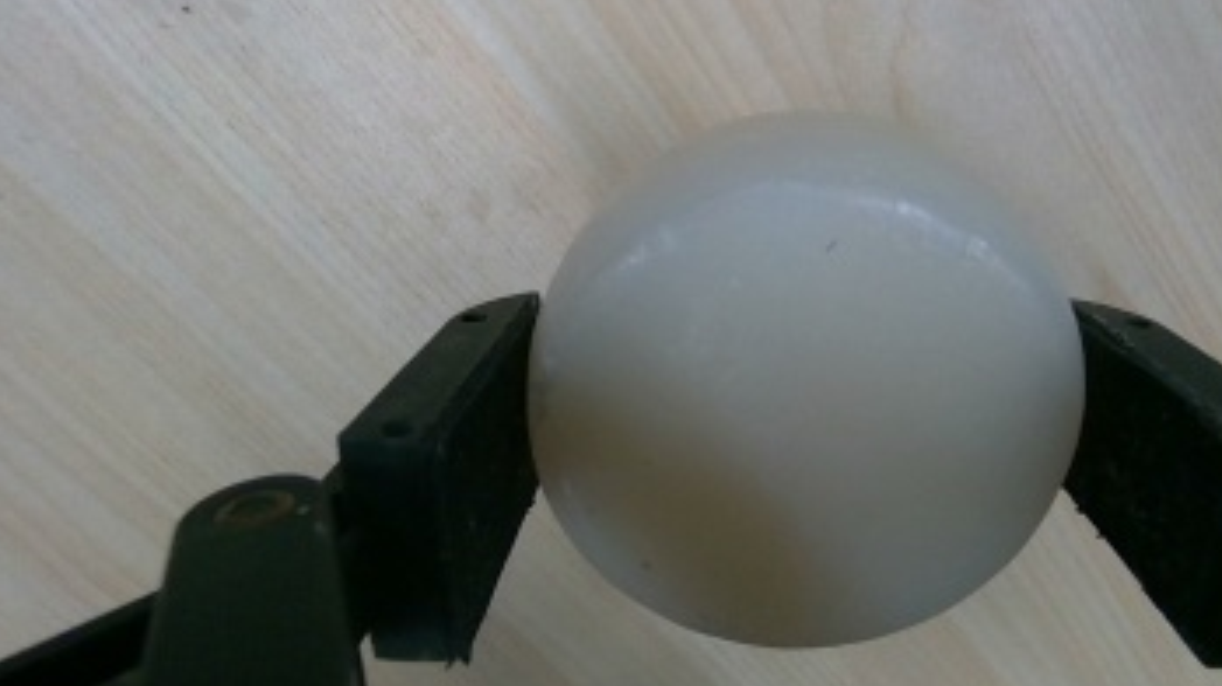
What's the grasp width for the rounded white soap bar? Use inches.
2.3 inches.

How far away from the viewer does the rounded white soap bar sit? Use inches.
3.1 inches.

